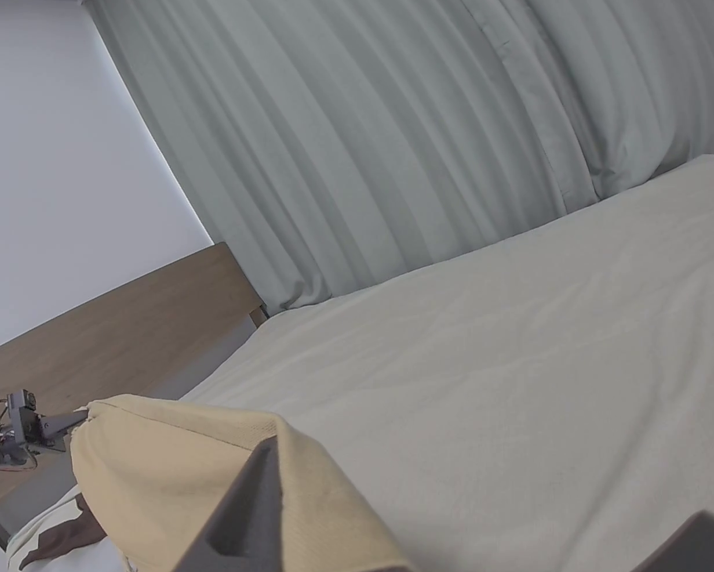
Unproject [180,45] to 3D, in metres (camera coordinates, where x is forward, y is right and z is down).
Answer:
(1.033, -0.783, -1.178)

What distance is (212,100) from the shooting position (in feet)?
3.720

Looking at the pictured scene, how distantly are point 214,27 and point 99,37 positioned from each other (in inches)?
39.09

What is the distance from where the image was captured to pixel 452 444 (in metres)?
0.365

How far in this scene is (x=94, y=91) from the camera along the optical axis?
1.012 m

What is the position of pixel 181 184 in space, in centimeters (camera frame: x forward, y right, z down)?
(132.6, -88.3, -53.1)

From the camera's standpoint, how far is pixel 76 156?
35.58 inches

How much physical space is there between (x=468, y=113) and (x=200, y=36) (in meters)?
1.213

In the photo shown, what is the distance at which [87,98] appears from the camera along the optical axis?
0.971 m

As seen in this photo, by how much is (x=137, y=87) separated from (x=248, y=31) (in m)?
0.768

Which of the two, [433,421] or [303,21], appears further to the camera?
[303,21]

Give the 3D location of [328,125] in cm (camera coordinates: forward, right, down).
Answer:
(107.0, -8.9, -61.4)

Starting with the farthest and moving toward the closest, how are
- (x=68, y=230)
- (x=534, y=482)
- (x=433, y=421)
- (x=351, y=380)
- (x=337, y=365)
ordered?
(x=68, y=230) > (x=337, y=365) > (x=351, y=380) > (x=433, y=421) > (x=534, y=482)

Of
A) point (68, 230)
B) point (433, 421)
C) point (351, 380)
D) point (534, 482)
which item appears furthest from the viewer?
point (68, 230)

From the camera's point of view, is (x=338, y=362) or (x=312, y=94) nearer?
(x=338, y=362)

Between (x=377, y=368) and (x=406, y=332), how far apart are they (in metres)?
0.139

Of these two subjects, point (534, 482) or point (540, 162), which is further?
point (540, 162)

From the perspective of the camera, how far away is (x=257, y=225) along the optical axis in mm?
1327

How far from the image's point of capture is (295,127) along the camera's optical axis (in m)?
1.073

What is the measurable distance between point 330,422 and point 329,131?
1005 mm

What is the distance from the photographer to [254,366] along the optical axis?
3.100 feet

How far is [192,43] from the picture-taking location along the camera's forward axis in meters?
1.003

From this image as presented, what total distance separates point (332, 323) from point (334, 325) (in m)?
0.023
